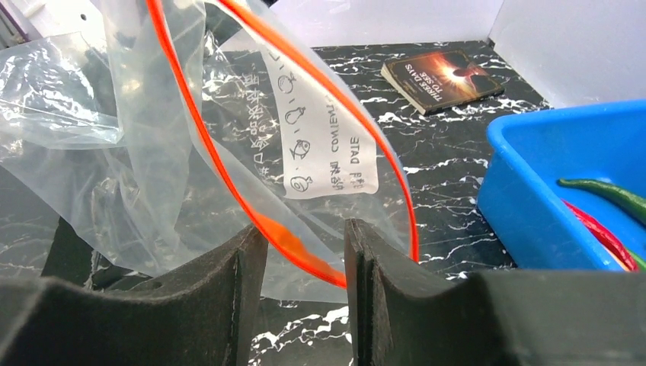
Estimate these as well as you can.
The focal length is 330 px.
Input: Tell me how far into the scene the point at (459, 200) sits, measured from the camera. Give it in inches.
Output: It's 18.6 inches away.
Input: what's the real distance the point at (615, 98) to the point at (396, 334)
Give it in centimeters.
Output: roughly 71.7 centimeters
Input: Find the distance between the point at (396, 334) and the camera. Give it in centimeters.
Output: I'd say 6.1 centimeters.
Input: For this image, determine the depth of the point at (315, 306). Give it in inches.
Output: I'd say 14.2 inches.
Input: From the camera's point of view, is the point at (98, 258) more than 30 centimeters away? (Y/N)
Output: Y.
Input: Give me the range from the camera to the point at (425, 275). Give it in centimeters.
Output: The depth is 8.1 centimeters.
